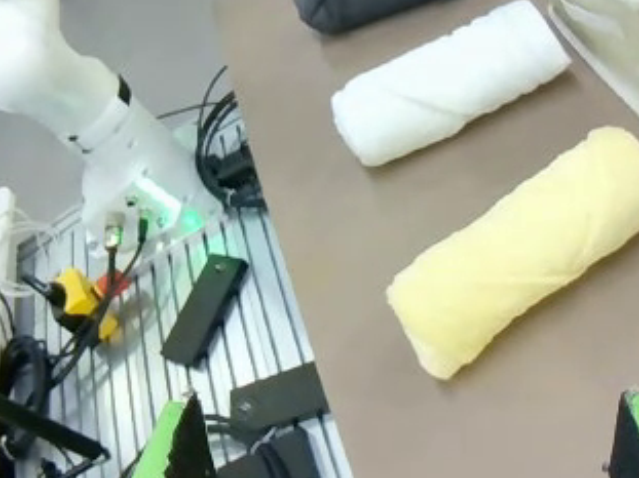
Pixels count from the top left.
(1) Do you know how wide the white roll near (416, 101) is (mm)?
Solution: Best guess: 81 millimeters.
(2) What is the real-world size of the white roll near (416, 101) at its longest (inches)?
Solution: About 8.3 inches.
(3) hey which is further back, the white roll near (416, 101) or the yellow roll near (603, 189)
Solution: I'd go with the white roll.
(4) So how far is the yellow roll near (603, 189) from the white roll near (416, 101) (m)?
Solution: I get 0.211 meters.
